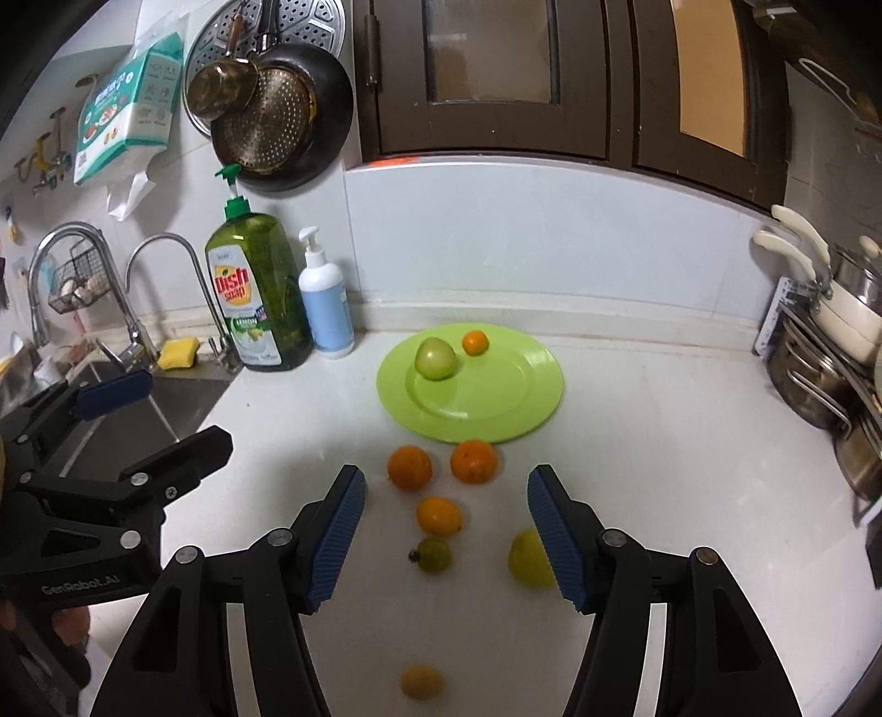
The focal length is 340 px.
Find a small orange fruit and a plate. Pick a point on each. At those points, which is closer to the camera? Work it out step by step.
Small orange fruit: pixel (408, 466), depth ≈ 28.5 cm
Plate: pixel (500, 394), depth ≈ 39.2 cm
Depths: 28.5 < 39.2
Answer: small orange fruit
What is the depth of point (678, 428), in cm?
33.7
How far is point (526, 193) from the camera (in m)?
0.383
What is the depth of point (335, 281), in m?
0.407
